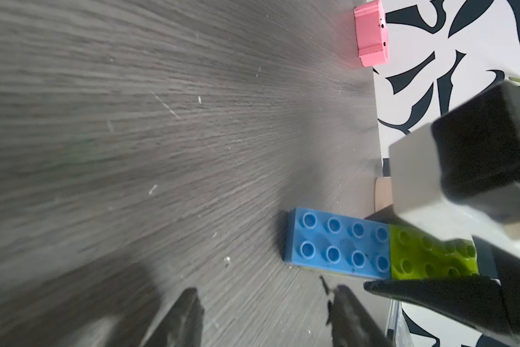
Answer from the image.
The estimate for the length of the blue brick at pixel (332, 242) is 6.1 centimeters.
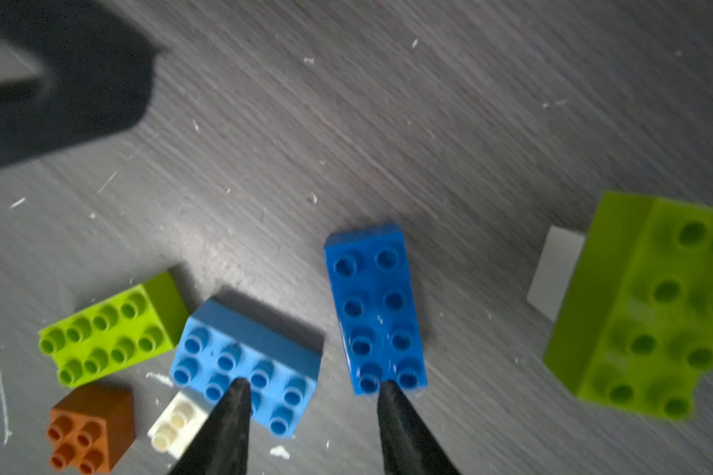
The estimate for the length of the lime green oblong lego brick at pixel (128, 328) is 6.7 centimeters.
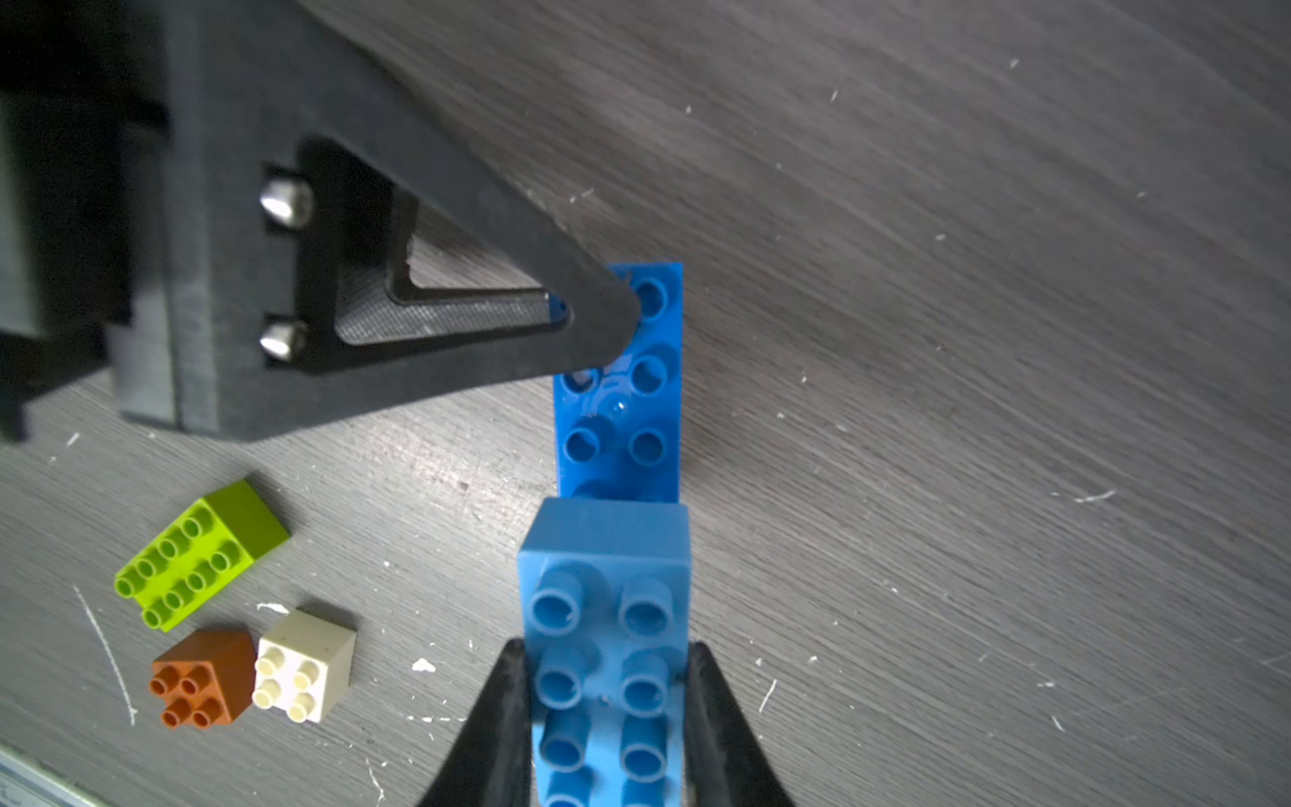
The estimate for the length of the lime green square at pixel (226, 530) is 6.6 centimeters.
